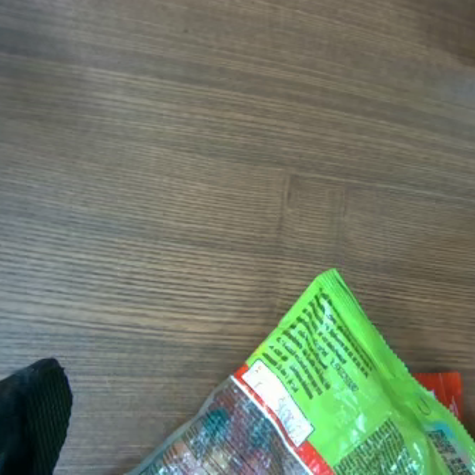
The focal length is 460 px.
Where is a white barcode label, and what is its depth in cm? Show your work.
Pixel: (260, 377)
Opposite edges: (251, 367), (307, 438)
Size in the image = √((307 - 251)² + (438 - 367)²) = 90 px
Actual size ≈ 4.5 cm
Depth = focal length · actual size / size in the image = 460 · 4.5 / 90 = 23.0 cm
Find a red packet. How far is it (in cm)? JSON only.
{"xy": [443, 383], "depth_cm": 27.1}
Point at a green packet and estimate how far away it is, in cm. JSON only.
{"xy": [322, 410], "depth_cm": 22.6}
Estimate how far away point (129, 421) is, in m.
0.222
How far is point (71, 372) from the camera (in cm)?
21.8
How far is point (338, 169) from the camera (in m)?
0.285
